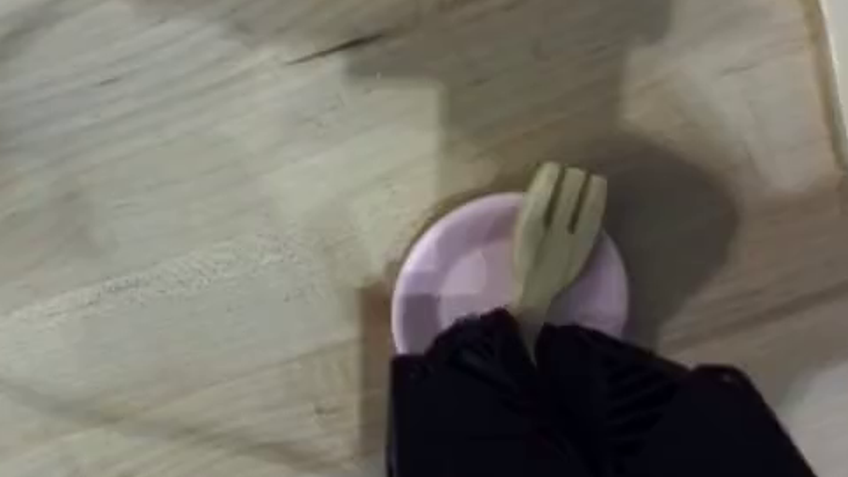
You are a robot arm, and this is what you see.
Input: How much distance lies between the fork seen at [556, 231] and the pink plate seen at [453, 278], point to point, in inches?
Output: 1.4 in
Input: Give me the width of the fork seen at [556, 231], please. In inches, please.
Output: 0.9 in
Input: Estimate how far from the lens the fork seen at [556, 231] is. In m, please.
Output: 0.199 m
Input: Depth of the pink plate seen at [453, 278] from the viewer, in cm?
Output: 21.4 cm
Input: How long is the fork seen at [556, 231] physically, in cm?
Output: 5.1 cm
